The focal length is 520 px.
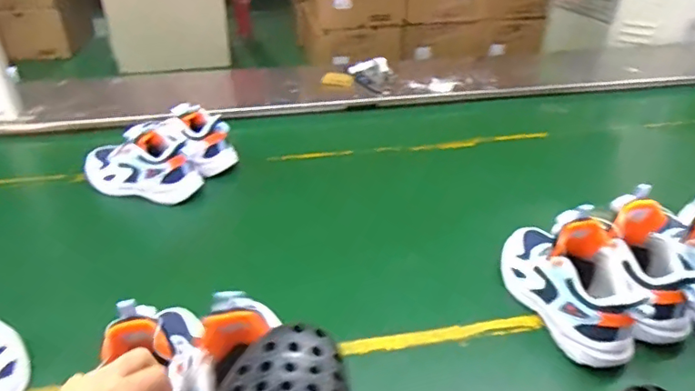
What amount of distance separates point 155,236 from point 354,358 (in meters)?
0.413

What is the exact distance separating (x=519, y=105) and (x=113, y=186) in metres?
0.850

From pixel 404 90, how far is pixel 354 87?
0.114 meters

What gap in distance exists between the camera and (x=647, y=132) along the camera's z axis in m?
1.077

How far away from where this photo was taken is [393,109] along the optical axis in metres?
1.155

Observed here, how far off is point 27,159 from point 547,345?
3.416 ft

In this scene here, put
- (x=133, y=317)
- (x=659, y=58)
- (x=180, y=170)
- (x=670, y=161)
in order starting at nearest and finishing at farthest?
(x=133, y=317) → (x=180, y=170) → (x=670, y=161) → (x=659, y=58)

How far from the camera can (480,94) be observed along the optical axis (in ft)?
3.822

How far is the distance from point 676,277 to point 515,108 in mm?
648

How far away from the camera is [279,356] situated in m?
0.294

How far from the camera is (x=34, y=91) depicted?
1156mm

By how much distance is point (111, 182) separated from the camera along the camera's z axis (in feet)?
2.792

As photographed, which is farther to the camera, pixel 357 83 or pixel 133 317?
pixel 357 83

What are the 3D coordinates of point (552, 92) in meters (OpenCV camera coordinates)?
(0.471, -0.237, 1.189)

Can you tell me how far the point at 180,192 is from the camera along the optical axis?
0.836m

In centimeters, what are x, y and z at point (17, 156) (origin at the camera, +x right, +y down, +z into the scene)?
(-68.1, -8.0, 107.0)

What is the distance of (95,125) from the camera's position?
102.8cm

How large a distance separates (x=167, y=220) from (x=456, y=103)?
0.674m

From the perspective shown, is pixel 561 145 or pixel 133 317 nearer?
pixel 133 317

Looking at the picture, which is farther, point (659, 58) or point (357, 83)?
point (659, 58)

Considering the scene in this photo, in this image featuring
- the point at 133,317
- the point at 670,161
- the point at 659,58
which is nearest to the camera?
the point at 133,317

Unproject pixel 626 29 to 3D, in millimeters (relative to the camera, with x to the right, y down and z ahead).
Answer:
(786, -468, 1460)

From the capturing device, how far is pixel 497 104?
1.158 m
